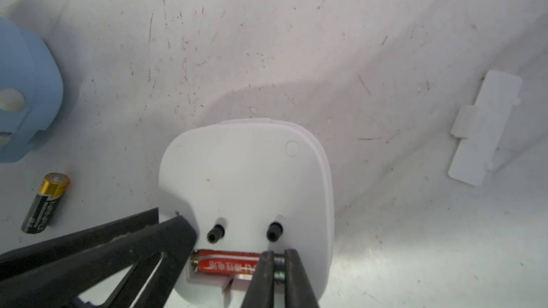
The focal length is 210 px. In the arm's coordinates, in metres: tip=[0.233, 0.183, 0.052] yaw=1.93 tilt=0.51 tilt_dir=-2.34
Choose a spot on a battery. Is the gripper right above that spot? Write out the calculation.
Battery: pixel (54, 183)
Going straight down, the gripper lands at: (281, 256)
Gap right in the image ≈ -0.186 m
Gap up in the image ≈ 0.021 m
Image right, in the arm's axes = (cos(yaw), sin(yaw)) = (cos(1.93), sin(1.93)) = (-0.352, 0.936)
Image up, in the arm's axes = (-sin(yaw), cos(yaw)) = (-0.936, -0.352)
Move = gap right × image right + gap up × image up = -0.186 × (-0.352, 0.936) + 0.021 × (-0.936, -0.352) = (0.046, -0.181) m
Goal = tip + move = (0.233, 0.183) + (0.046, -0.181) = (0.279, 0.002) m
Length of the move = √(0.046² + (-0.181)²) = 0.187 m
Lined up (within 0.02 m)? 0.187 ≥ 0.02, so no
